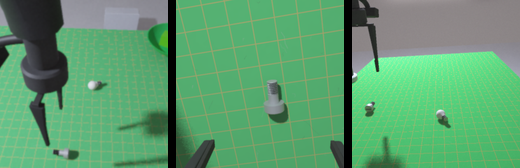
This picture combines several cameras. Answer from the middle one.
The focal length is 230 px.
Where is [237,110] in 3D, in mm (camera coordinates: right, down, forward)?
(-26, 32, 269)

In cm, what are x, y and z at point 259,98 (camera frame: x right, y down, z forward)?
(-0.1, 1.6, 26.3)

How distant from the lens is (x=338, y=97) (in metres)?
0.257

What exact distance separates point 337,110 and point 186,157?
197 mm

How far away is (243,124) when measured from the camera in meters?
0.274

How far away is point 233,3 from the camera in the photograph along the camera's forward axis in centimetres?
23.6

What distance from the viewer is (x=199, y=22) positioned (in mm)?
243

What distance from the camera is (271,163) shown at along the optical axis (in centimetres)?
28.7

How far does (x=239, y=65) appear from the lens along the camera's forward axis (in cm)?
25.4

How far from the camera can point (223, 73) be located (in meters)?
0.257

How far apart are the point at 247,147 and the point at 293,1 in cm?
18.0

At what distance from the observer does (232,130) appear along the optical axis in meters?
0.277

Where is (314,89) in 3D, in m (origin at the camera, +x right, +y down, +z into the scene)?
(0.063, 0.006, 0.256)

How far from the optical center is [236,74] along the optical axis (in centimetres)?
25.7
